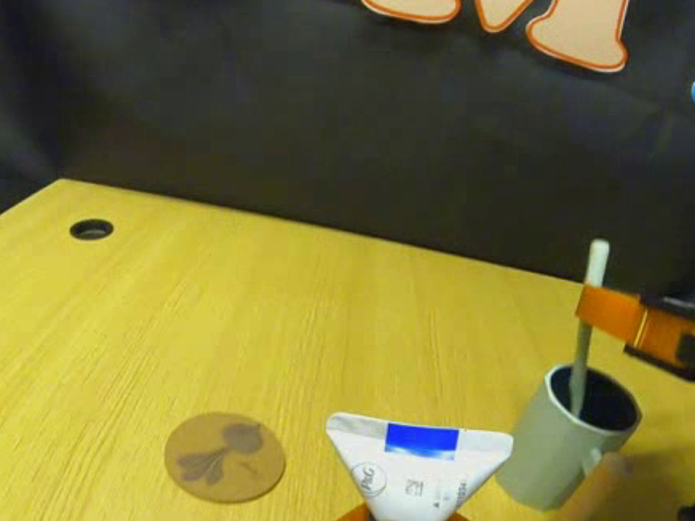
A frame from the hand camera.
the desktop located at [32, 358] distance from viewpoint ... 357 millimetres
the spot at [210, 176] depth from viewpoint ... 668 millimetres
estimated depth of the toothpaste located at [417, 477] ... 125 millimetres
